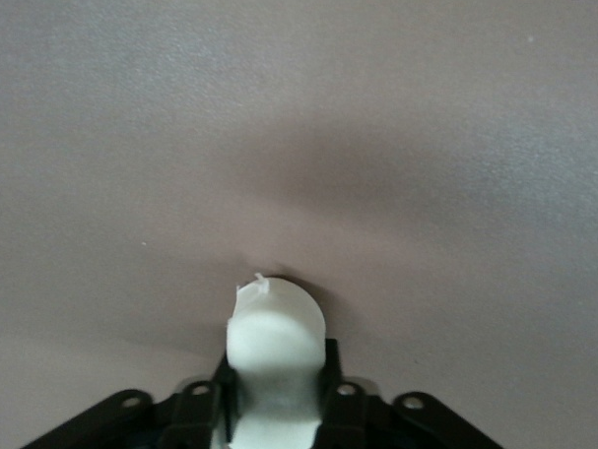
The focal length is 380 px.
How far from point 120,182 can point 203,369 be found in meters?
0.08

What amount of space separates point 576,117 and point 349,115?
0.08m

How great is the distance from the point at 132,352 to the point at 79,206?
6.4cm

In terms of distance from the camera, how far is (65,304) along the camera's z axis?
0.16 metres

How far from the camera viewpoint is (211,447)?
0.09 metres

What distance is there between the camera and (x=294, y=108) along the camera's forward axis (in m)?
0.13

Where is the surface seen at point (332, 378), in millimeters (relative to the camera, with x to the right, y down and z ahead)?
(11, 52, 127)

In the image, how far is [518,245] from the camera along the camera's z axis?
0.14 metres

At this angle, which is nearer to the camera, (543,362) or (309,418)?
(309,418)

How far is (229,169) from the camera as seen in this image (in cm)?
13.7

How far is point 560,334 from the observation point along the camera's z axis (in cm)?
14.8

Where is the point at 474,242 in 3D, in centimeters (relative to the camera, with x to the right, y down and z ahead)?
(6.5, 0.7, 13.9)

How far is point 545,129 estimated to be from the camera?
0.13 meters

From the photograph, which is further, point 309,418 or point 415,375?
point 415,375

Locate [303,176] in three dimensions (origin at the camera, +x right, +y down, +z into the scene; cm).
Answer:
(0.2, -1.7, 13.6)

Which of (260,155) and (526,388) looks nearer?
(260,155)

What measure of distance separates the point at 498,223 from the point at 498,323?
42 millimetres

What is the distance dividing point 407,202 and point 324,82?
1.99 inches

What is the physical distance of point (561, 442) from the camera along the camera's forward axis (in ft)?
0.53

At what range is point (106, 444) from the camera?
3.83 inches

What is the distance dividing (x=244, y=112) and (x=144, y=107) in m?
0.04
